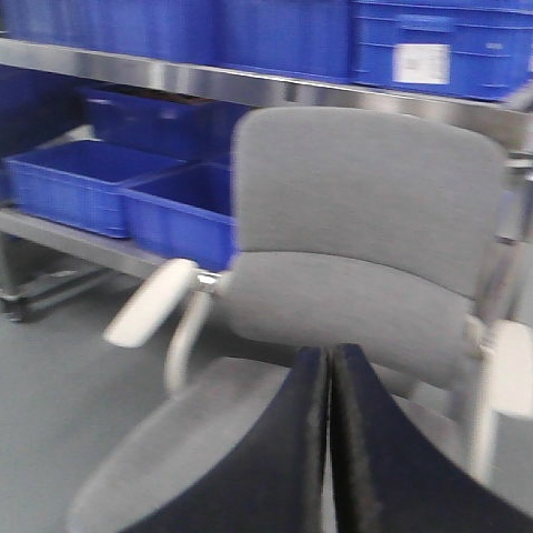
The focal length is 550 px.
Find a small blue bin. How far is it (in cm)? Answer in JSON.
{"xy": [192, 130], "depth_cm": 171.5}
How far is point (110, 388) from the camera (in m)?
1.548
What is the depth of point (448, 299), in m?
0.870
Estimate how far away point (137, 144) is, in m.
1.823
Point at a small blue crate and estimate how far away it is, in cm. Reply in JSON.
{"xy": [69, 183], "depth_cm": 153.3}
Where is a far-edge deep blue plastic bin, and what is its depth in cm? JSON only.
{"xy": [287, 38], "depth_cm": 118.2}
